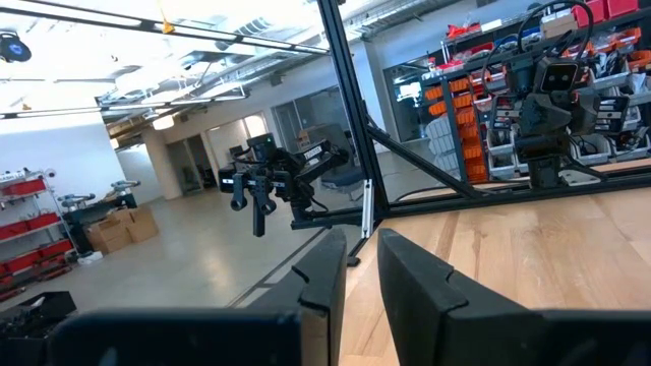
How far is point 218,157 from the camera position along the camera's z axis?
515.4cm

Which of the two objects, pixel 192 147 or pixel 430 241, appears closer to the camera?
pixel 430 241

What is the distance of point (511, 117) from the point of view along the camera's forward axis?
547 millimetres

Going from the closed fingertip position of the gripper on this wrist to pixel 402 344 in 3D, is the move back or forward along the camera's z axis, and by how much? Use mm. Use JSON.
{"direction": "back", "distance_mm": 28}

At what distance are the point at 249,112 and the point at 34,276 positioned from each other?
3518 mm

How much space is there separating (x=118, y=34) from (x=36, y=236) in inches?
110.91

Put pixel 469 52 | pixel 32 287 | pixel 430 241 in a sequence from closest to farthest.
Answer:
pixel 430 241
pixel 469 52
pixel 32 287

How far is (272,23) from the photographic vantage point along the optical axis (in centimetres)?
415.2

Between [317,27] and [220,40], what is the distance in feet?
4.373

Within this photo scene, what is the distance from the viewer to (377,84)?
470.7cm

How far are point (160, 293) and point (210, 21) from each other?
118.70 inches

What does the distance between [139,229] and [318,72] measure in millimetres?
3512

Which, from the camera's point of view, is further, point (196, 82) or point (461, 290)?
point (196, 82)

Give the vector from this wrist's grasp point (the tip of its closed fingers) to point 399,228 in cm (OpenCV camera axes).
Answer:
(14.7, 7.8, 61.1)

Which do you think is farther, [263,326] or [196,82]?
[196,82]

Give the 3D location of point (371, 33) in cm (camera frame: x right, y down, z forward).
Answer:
(62.6, -212.5, 460.1)

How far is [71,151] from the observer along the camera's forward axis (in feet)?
15.083

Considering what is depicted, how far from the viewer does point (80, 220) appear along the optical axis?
4.554 meters

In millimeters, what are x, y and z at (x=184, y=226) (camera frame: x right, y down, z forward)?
(-2104, 619, 4835)

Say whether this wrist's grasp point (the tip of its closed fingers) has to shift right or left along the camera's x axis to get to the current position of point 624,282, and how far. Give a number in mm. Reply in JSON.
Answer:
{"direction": "right", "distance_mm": 323}

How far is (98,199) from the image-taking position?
4.708 m

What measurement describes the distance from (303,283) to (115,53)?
4940 millimetres

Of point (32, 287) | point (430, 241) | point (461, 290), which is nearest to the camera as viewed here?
point (461, 290)

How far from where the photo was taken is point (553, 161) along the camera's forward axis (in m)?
0.645

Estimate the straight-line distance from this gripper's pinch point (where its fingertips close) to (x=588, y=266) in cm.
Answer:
44.6

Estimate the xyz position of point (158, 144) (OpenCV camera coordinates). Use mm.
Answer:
(-2675, -624, 5178)

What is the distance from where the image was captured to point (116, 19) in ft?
10.643
